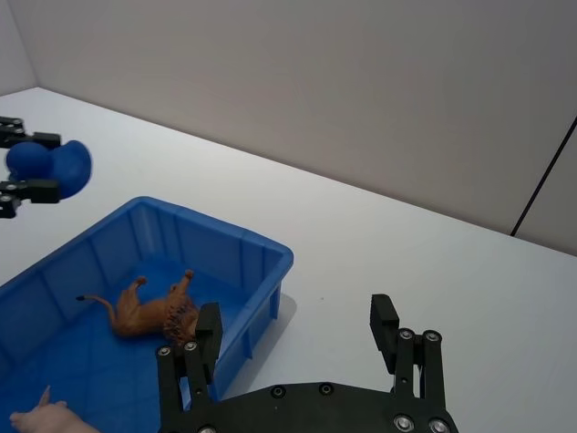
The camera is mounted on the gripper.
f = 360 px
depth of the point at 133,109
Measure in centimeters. 70 centimeters
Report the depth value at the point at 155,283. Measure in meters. 0.36 meters
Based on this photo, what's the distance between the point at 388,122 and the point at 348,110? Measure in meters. 0.06 meters
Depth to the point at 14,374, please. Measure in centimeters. 28 centimeters
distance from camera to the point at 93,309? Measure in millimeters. 328 millimeters
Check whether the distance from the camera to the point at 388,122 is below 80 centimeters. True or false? true
